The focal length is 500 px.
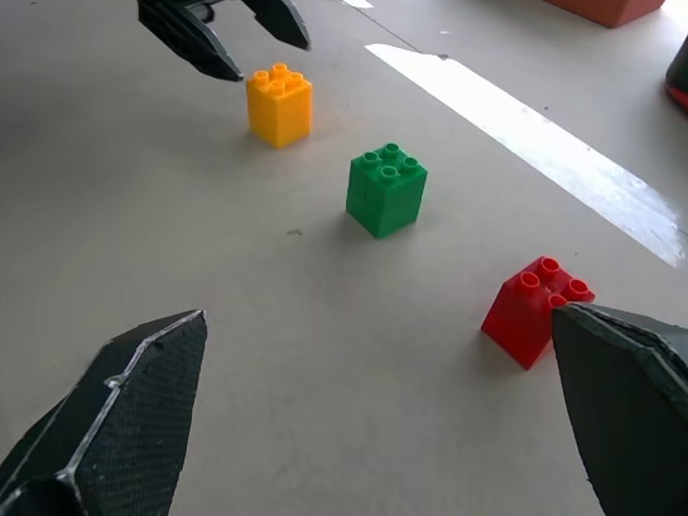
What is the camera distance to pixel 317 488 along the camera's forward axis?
0.18m

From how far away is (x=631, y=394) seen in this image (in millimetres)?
71

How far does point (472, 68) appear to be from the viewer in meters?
0.43

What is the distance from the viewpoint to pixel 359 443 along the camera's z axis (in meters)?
0.20

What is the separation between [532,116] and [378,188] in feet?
0.64

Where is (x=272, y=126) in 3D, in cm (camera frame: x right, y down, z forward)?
(-4.7, -8.5, 32.3)

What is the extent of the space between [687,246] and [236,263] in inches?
10.49

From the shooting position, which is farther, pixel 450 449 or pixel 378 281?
pixel 378 281

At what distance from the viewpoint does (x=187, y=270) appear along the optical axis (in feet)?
0.83

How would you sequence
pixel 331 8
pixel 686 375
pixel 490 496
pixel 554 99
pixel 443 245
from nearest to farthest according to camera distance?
pixel 686 375
pixel 490 496
pixel 443 245
pixel 554 99
pixel 331 8

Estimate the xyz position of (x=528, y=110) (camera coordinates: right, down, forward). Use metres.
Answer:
(0.145, -0.116, 0.393)

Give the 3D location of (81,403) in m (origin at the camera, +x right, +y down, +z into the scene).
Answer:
(-0.035, 0.019, 0.064)

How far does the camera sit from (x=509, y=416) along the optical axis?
214 millimetres

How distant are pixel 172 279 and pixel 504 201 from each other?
204 millimetres

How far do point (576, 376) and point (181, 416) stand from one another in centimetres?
7.1

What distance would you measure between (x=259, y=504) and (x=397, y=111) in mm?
288

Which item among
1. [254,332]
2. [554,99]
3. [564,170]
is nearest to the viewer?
[254,332]

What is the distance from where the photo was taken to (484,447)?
0.20m

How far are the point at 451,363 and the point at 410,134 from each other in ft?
0.61

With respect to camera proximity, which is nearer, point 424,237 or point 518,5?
point 424,237

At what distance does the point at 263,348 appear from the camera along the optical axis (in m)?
0.23

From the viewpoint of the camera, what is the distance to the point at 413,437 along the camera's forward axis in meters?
0.20
